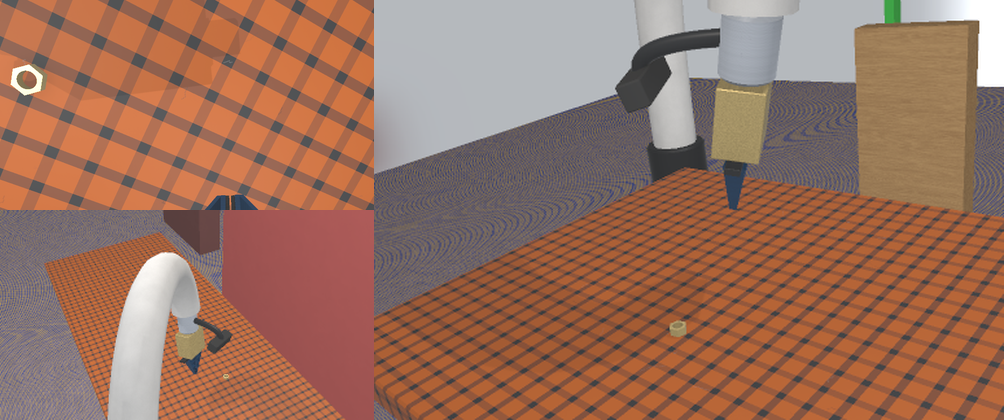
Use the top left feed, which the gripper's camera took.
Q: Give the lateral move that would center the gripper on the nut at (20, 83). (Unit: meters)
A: 0.098 left
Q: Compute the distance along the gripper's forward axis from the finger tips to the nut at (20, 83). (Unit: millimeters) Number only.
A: 63
